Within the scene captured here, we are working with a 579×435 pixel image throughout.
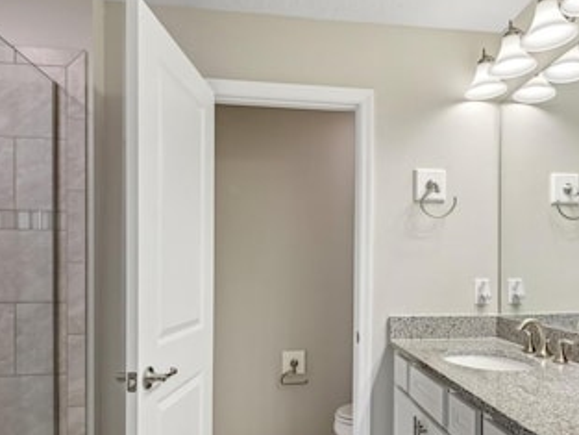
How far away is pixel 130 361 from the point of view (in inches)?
52.6

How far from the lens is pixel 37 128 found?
2034mm

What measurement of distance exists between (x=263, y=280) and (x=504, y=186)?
5.07ft

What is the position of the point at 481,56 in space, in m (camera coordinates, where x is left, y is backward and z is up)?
(-0.91, -2.17, 0.73)

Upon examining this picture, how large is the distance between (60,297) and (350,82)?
5.11 ft

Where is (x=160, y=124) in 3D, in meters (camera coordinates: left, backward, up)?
(0.40, -1.59, 0.28)

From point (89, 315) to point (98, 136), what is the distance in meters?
0.75

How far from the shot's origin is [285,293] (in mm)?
2950

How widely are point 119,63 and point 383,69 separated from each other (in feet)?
3.81

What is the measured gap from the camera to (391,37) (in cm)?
224

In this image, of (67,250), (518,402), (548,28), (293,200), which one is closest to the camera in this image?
(518,402)

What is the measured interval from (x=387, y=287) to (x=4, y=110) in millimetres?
1700

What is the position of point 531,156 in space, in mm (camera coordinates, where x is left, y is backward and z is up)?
(-1075, -1968, 260)

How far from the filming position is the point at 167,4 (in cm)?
224

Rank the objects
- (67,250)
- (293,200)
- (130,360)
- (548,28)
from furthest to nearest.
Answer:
(293,200) → (67,250) → (548,28) → (130,360)

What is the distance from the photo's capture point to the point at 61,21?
2148mm

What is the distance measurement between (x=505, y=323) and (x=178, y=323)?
4.66 ft

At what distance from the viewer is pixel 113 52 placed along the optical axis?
2204 millimetres

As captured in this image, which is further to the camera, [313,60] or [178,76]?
[313,60]

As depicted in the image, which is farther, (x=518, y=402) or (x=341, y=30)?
(x=341, y=30)

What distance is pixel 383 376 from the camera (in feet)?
6.60

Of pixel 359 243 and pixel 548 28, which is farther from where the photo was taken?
pixel 359 243

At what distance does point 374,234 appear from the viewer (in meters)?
2.09
